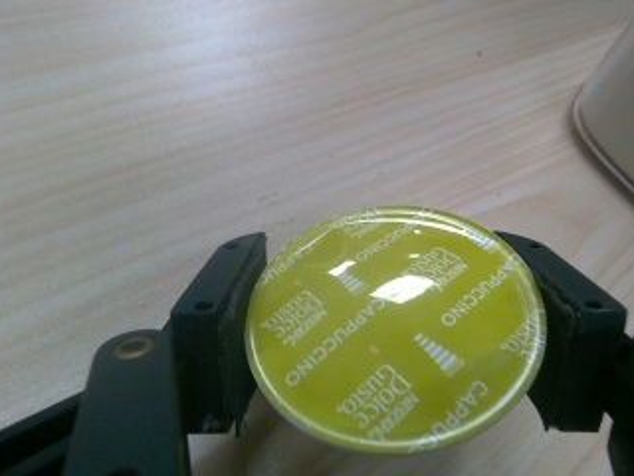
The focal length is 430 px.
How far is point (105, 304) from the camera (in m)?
0.110
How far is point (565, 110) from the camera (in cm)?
18.9
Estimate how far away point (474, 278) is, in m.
0.076
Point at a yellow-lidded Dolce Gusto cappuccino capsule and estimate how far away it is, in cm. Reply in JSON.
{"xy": [397, 326], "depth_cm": 7.2}
